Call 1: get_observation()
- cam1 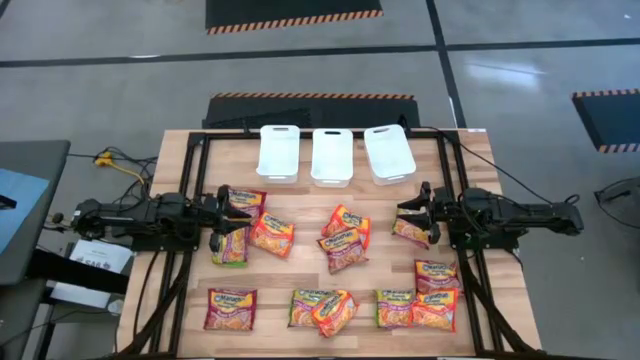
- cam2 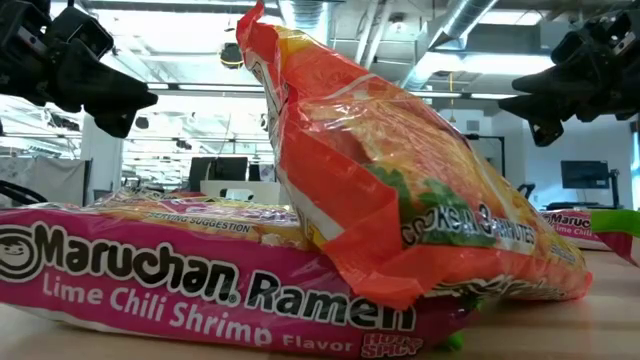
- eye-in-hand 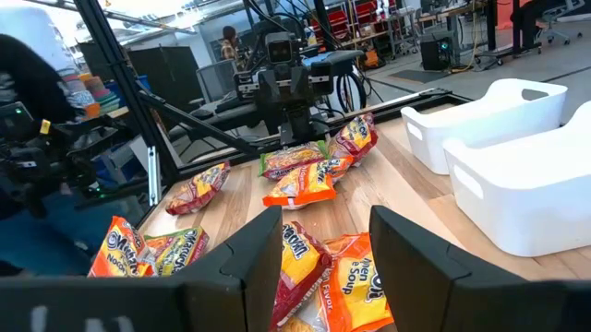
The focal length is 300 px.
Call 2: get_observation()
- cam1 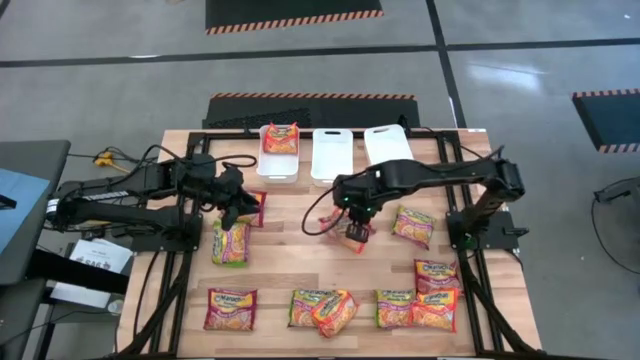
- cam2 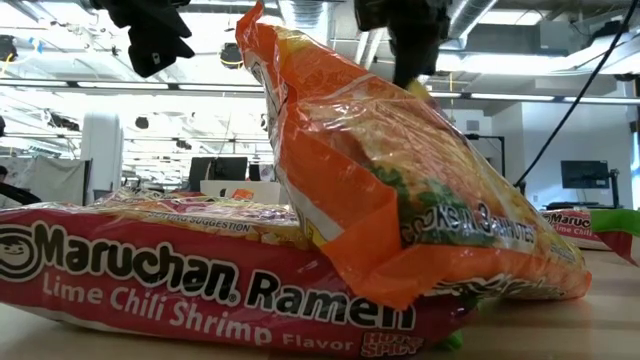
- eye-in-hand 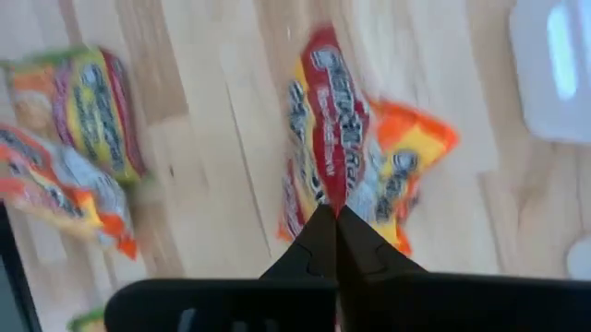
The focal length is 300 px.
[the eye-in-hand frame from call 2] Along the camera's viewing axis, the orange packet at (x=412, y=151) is 22.8 cm out.
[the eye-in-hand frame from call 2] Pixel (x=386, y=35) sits 26.1 cm from the camera.
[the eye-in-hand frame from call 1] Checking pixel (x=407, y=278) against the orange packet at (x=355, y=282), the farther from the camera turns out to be the orange packet at (x=355, y=282).
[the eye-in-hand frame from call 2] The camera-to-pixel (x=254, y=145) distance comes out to 28.1 cm.
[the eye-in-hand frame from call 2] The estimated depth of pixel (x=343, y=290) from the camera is 8.0 cm.
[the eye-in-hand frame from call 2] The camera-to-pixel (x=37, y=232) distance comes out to 31.5 cm.
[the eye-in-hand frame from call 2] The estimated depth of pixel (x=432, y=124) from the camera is 22.6 cm.
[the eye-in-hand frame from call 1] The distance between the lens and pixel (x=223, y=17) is 436.1 cm.
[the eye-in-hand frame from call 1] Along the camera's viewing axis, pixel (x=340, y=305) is 23.6 cm out.
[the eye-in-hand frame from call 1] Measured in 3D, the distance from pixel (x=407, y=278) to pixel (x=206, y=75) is 381.5 cm.
